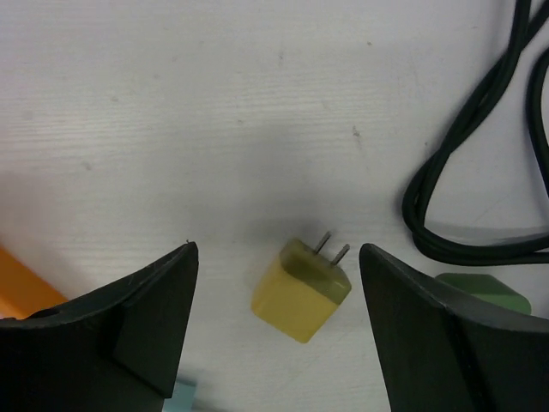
<question>Measuring each object's horizontal distance from the right edge of the image, which is farther, the small yellow plug at (304, 287) or the orange power strip at (26, 293)?</question>
<answer>the orange power strip</answer>
<question>With pixel x growing to the right, is the x of the orange power strip at (26, 293) minus the x of the small yellow plug at (304, 287) positive or negative?</question>
<answer>negative</answer>
